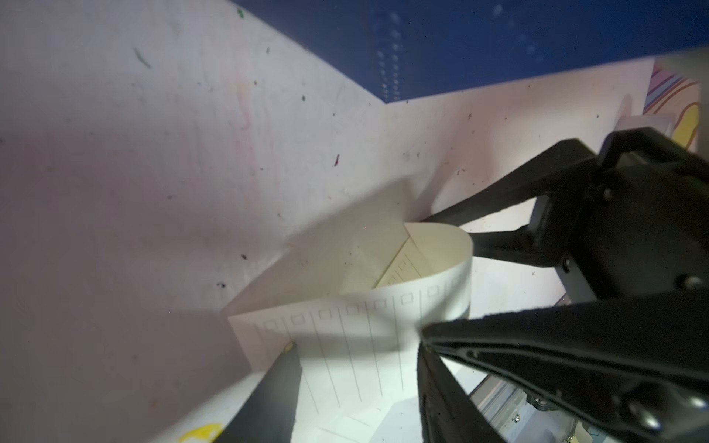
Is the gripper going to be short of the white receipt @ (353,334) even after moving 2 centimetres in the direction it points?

No.

